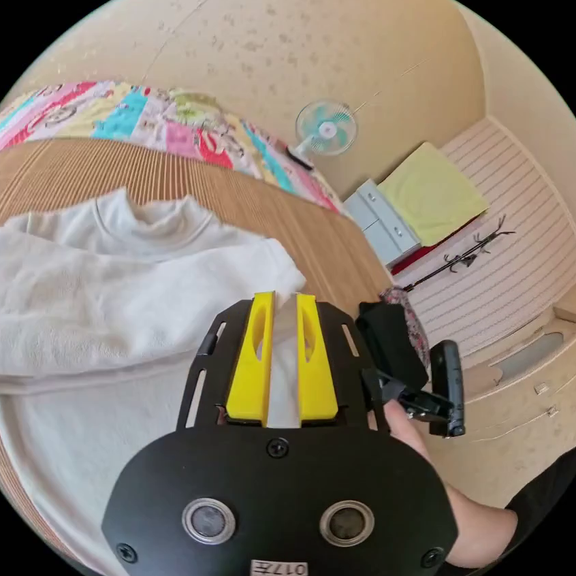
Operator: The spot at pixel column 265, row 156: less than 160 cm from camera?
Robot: Yep
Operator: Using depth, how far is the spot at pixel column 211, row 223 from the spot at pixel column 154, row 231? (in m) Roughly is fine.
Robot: Between the spot at pixel column 211, row 223 and the spot at pixel column 154, row 231, the distance is 0.12 m.
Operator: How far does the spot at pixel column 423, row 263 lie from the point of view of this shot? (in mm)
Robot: The spot at pixel column 423, row 263 appears at a camera distance of 2046 mm.
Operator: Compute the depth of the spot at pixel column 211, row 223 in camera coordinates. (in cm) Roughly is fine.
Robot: Relative to the camera, the spot at pixel column 211, row 223 sits at a depth of 34 cm.
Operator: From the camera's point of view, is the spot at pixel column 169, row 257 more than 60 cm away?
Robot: Nope
